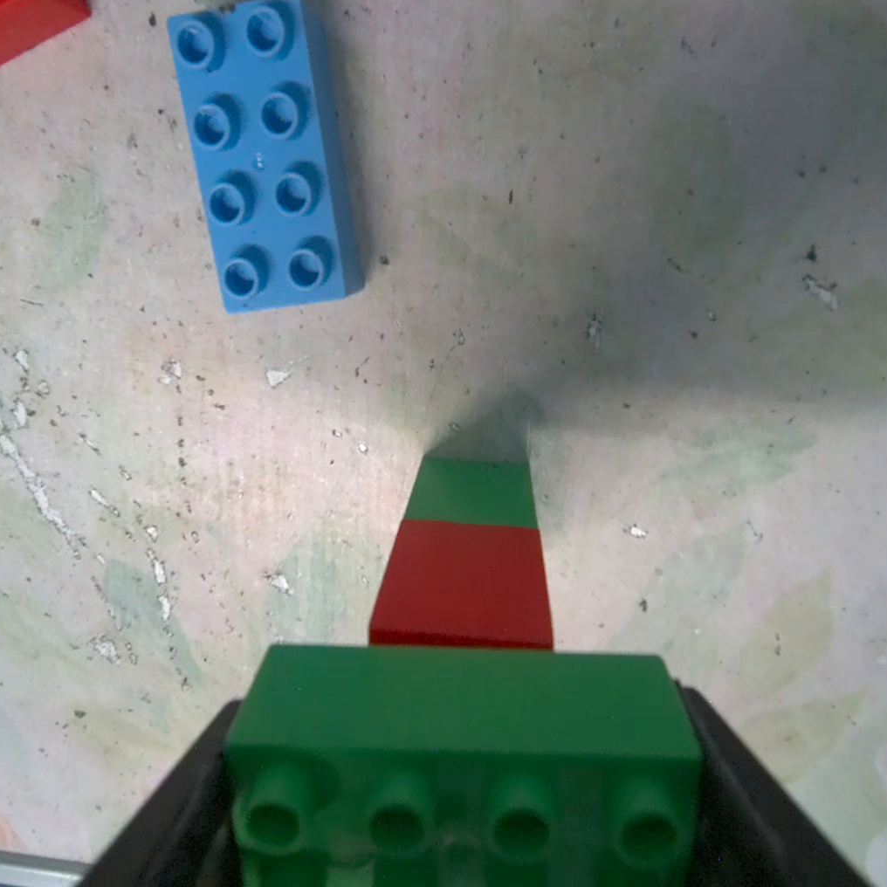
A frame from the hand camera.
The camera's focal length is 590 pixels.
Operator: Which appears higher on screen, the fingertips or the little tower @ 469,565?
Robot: The little tower @ 469,565.
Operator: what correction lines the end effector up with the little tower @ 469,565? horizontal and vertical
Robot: 4 millimeters right / 0 millimeters up.
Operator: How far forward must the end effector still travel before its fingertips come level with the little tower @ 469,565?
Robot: 32 millimeters.
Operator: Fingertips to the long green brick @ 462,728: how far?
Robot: 21 millimeters.
